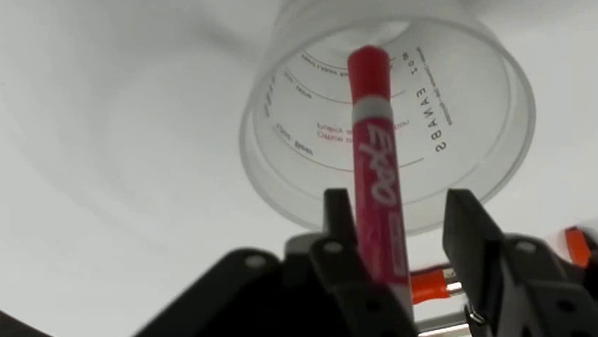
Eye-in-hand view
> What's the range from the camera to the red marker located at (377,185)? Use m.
0.177 m
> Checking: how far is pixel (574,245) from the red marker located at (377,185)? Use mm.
263 mm
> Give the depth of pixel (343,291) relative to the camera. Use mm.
101 mm
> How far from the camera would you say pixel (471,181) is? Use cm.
18.9 cm
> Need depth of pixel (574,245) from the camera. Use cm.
37.3 cm
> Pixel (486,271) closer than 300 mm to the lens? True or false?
true
